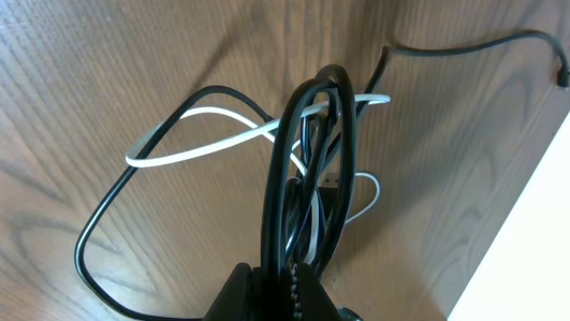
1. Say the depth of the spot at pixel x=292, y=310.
7.6 cm
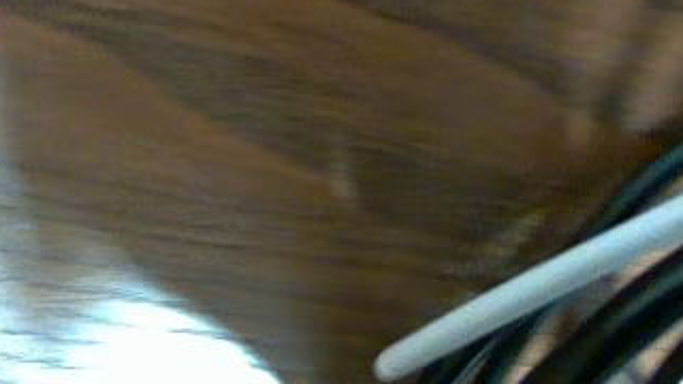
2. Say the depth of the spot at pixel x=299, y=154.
8.2 cm
